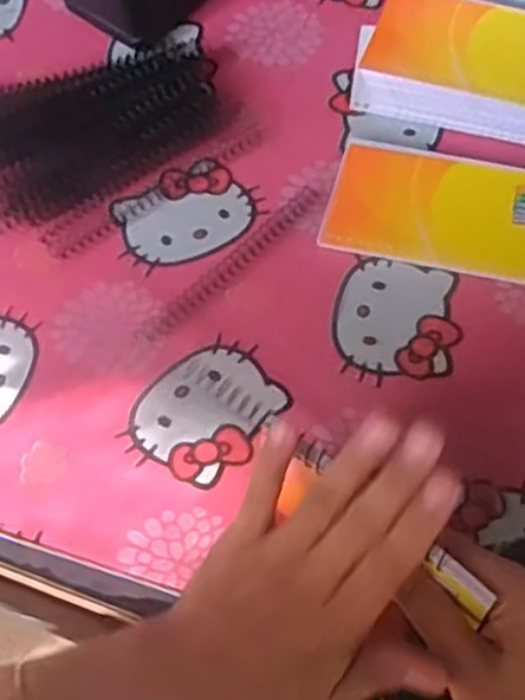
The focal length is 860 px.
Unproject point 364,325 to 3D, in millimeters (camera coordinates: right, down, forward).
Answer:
(61, -14, 507)

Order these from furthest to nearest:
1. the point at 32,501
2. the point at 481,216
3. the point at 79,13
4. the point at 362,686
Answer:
1. the point at 79,13
2. the point at 481,216
3. the point at 32,501
4. the point at 362,686

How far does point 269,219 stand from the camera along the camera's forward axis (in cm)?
55.1

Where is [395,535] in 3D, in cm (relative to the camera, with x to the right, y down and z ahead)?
(5.6, 7.8, 35.1)

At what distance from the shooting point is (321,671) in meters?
0.363

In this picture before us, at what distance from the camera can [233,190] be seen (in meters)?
0.567

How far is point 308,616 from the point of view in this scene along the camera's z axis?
36.5 cm

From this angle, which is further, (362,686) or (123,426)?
(123,426)

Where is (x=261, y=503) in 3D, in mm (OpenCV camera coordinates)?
(0, 69, 380)

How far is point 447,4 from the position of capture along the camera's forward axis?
578 millimetres

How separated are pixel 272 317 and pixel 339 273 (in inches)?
1.97

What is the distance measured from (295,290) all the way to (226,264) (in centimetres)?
4.7

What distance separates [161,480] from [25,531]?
0.249 feet

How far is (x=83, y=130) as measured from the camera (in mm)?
579

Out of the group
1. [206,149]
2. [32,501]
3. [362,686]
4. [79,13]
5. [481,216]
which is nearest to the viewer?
[362,686]

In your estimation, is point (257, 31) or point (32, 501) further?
point (257, 31)

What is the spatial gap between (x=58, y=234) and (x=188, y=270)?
8.8 centimetres

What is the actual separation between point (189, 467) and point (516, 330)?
205 mm

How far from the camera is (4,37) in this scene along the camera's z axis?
657 millimetres

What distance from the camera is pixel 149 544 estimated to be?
0.456 metres

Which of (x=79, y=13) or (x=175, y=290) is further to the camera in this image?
(x=79, y=13)

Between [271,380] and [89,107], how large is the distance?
227mm

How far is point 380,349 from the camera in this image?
0.499m
